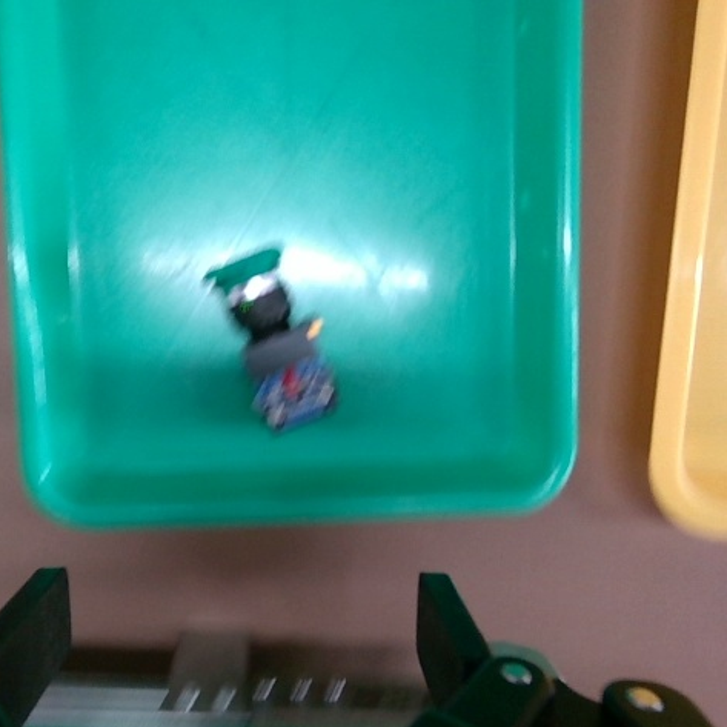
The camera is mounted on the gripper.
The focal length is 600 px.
Along the line the hand is pointing, how far ahead of the fingertips does the green tray at pixel (388, 139) lie? Roughly 13.4 cm
Along the line the hand is pointing, how far ahead of the fingertips does the yellow tray at pixel (712, 454) lie? Roughly 12.9 cm
how far sideways is the yellow tray at pixel (712, 454) from the tool tip 22.4 cm to the right
